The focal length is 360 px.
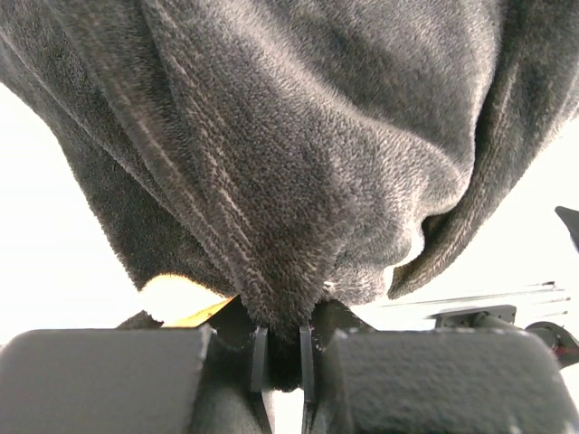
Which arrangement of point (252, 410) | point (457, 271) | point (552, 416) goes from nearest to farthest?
1. point (552, 416)
2. point (252, 410)
3. point (457, 271)

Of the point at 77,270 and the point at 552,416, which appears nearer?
the point at 552,416

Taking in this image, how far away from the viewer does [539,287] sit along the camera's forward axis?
26.28 inches

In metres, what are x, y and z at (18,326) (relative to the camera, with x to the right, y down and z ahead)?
(-0.234, 0.089, 0.301)

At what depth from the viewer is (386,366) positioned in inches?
1.23

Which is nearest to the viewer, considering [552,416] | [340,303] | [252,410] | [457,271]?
[552,416]

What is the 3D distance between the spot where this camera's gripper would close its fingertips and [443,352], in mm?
118

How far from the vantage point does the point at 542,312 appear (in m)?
0.690

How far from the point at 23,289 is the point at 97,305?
5.8 cm

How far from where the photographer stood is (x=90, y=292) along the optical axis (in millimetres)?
321

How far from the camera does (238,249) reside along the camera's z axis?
0.086m

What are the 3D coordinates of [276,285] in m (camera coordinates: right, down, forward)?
(-0.003, 0.015, 0.084)

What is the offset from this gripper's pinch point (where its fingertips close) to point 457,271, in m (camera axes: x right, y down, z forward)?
(0.260, 0.059, 0.400)

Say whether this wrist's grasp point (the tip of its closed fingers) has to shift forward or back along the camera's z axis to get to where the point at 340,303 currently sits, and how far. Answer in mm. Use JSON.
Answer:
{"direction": "back", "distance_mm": 55}

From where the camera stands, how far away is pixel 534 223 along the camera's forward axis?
2.042 ft

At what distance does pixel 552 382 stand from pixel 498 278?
667mm

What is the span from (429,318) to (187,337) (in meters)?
0.566

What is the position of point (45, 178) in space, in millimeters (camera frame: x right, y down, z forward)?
(-203, -37, 291)

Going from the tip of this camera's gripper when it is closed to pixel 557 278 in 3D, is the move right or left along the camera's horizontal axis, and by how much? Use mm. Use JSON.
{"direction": "right", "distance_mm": 531}

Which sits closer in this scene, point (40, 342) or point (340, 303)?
point (40, 342)

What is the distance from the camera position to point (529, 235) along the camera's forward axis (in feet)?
2.040

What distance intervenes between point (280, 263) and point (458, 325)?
575mm

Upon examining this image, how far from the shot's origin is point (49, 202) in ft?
0.967

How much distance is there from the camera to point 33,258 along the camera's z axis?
0.297 meters

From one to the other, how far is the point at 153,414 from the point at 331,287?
0.078 metres

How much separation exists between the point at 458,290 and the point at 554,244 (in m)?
0.266

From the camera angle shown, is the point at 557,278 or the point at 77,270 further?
the point at 557,278
